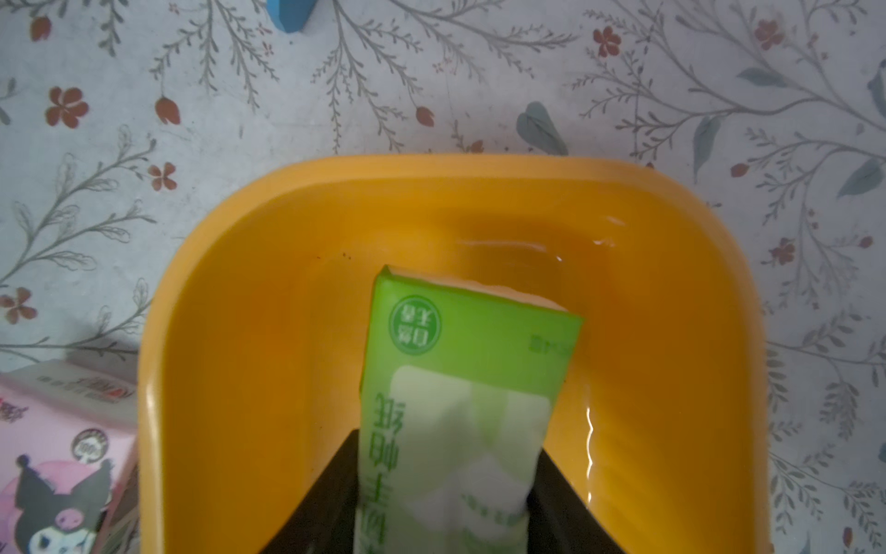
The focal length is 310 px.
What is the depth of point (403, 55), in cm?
14.4
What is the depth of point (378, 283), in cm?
6.9
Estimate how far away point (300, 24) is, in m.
0.136
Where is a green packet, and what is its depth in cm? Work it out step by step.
Position in the image: (469, 347)
Edge pixels: (361, 408), (543, 440)
Apparent size = √((543 - 361)² + (440 - 408)²) = 185 px
Physical size ≈ 4.2 cm
Depth = focal length · physical size / apparent size = 310 · 4.2 / 185 = 7.0 cm
